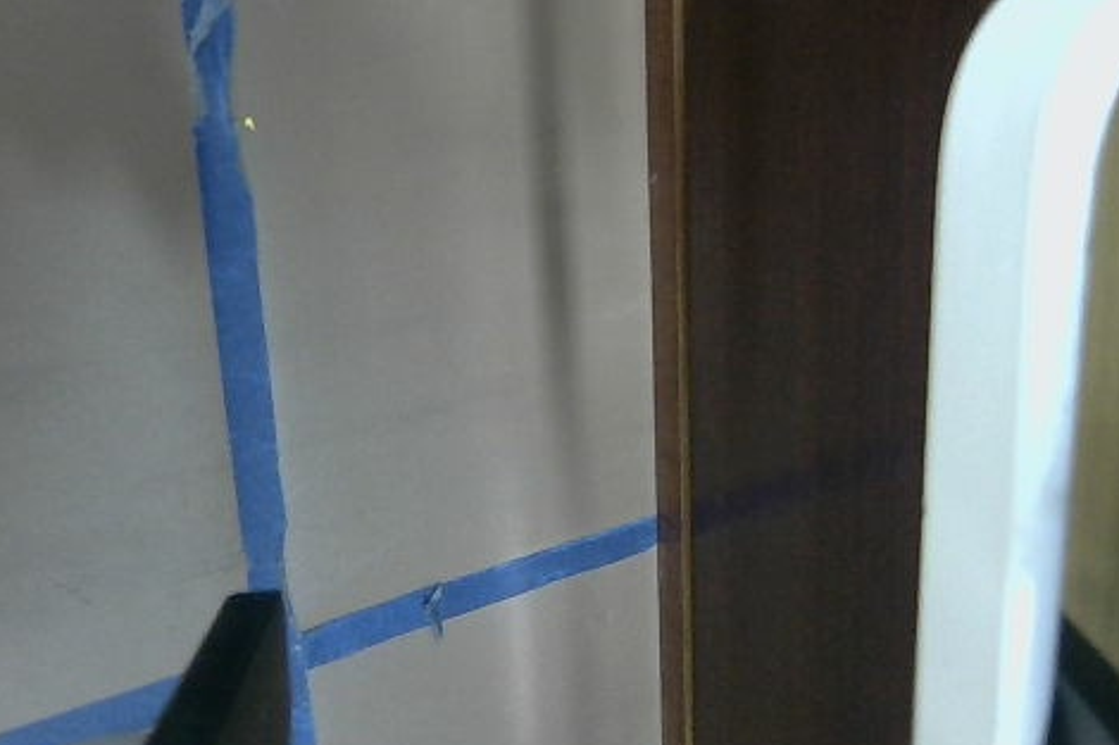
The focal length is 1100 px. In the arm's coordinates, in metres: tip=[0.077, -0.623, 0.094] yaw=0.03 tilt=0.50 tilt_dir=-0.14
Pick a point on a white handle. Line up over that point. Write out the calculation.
White handle: pixel (1001, 355)
Where the gripper would land: (376, 397)
Error right in the image ≈ 0.025 m
Error up in the image ≈ 0.046 m
Image right, in the arm's axes = (cos(yaw), sin(yaw)) = (cos(0.03), sin(0.03)) = (1.000, 0.030)
Image up, in the arm's axes = (-sin(yaw), cos(yaw)) = (-0.030, 1.000)
Move = error right × image right + error up × image up = 0.025 × (1.000, 0.030) + 0.046 × (-0.030, 1.000) = (0.024, 0.047) m
New position = tip + move = (0.077, -0.623) + (0.024, 0.047) = (0.101, -0.576) m
Length of the move = √(0.024² + 0.047²) = 0.053 m
Lined up to begin with (within 0.02 m)? 0.053 ≥ 0.02, so no
